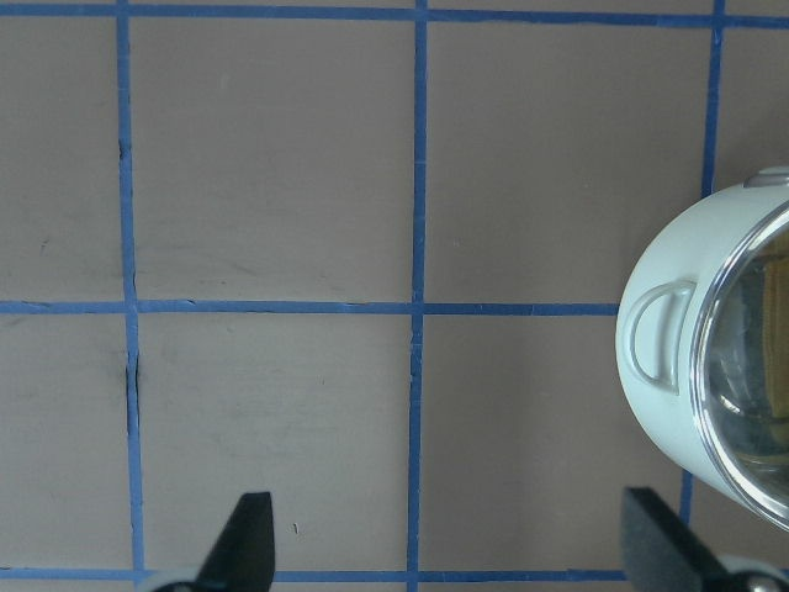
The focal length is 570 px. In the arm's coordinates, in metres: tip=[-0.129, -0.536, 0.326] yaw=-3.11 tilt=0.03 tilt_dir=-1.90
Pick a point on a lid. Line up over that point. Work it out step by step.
Lid: pixel (741, 342)
Going straight down, the gripper lands at: (409, 335)
Gap right in the image ≈ 0.265 m
Gap up in the image ≈ -0.003 m
Image right, in the arm's axes = (cos(yaw), sin(yaw)) = (cos(-3.11), sin(-3.11)) = (-1.000, -0.032)
Image up, in the arm's axes = (-sin(yaw), cos(yaw)) = (0.032, -1.000)
Move = gap right · image right + gap up · image up = 0.265 · (-1.000, -0.032) + (-0.003) · (0.032, -1.000) = (-0.265, -0.005) m
Target = tip + move = (-0.129, -0.536) + (-0.265, -0.005) = (-0.394, -0.541) m
Length of the move = √((-0.265)² + (-0.005)²) = 0.265 m
Lined up before moving (within 0.02 m)? 0.265 ≥ 0.02, so no
